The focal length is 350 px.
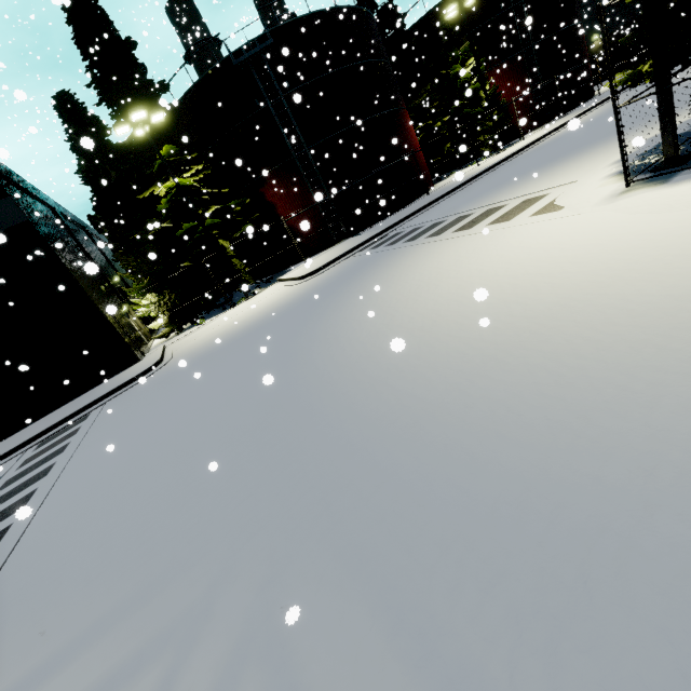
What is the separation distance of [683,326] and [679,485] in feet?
6.16

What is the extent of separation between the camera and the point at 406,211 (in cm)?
2220

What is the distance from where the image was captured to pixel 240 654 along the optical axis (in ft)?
8.23

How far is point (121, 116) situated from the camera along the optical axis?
19.9m

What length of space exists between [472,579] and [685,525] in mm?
1246

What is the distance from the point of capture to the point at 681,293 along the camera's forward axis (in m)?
3.68

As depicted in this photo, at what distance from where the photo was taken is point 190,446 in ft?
20.2

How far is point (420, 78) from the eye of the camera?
93.1 ft

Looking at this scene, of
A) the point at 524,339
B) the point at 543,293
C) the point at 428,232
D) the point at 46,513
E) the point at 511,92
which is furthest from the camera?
the point at 511,92

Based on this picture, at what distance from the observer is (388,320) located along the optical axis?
7.01 m

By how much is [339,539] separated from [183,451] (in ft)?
13.8

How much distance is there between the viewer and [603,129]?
49.6ft

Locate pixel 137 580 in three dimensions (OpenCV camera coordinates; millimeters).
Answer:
(-2238, 2529, 3721)

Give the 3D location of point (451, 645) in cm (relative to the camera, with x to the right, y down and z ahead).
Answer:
(61, 172, 199)

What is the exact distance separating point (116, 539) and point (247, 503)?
7.18 ft

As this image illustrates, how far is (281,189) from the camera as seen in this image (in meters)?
22.9

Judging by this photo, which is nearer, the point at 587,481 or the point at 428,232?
the point at 587,481

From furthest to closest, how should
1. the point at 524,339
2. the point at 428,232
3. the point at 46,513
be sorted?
the point at 428,232 > the point at 46,513 > the point at 524,339

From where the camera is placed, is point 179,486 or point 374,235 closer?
point 179,486

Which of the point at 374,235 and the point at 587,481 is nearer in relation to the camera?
the point at 587,481

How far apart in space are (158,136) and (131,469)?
18572 mm

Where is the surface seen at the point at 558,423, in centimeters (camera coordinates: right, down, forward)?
(183, 67, 296)

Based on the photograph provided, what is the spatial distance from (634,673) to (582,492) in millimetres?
983
